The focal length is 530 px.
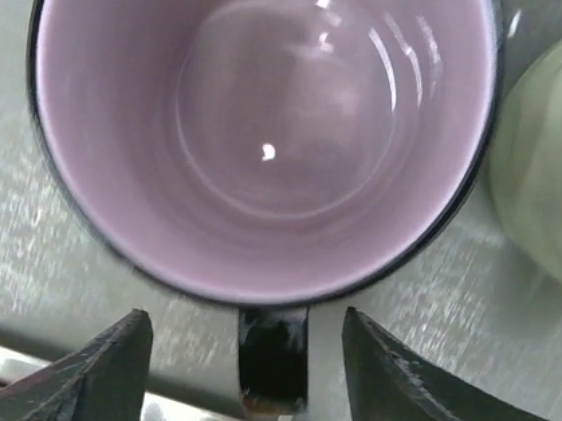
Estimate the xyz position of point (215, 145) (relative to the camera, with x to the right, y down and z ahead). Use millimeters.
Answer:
(-22, -22, 179)

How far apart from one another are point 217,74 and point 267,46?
19 millimetres

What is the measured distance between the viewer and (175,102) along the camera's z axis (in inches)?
6.84

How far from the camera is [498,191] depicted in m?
0.161

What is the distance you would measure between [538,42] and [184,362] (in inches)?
6.41

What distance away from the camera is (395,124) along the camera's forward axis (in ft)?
0.570

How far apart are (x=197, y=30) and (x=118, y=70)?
5.0cm

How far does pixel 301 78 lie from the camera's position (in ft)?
0.582

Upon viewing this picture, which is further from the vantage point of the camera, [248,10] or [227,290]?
[248,10]

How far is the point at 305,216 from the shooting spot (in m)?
0.177

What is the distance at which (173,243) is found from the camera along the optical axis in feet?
0.378

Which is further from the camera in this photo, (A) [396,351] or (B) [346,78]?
(B) [346,78]

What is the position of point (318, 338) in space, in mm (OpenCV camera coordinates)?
(14, 47, 189)

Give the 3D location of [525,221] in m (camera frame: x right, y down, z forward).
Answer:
(0.065, 0.003, 0.141)

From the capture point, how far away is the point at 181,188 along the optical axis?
157mm

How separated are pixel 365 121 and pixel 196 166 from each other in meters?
0.058

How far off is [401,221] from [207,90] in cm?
9.7

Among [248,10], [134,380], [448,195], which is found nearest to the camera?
[448,195]

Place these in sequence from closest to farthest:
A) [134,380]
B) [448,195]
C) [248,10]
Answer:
[448,195], [134,380], [248,10]

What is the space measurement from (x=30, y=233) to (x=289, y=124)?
0.104m

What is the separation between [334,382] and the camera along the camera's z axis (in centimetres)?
19.1

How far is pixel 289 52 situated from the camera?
6.95 inches
